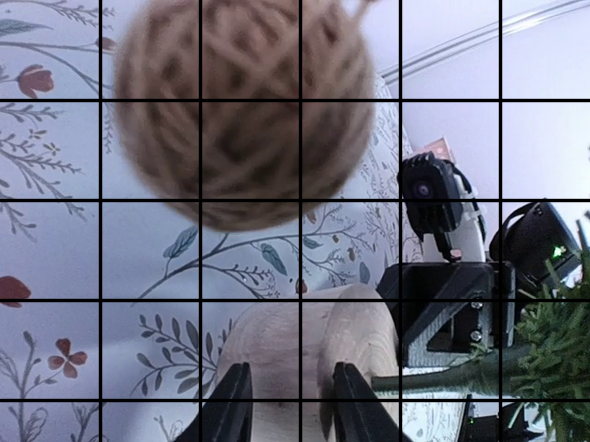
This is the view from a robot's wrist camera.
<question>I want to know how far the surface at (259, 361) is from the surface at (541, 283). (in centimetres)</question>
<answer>24.5 centimetres</answer>
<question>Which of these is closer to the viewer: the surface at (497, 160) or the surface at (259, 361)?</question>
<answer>The surface at (259, 361)</answer>
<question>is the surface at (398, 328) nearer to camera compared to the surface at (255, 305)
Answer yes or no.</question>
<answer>No</answer>
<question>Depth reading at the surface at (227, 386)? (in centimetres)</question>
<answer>7.7 centimetres</answer>
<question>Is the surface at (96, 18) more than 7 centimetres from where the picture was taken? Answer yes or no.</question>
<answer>Yes</answer>
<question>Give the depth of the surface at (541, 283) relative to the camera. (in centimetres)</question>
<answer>20.8 centimetres</answer>
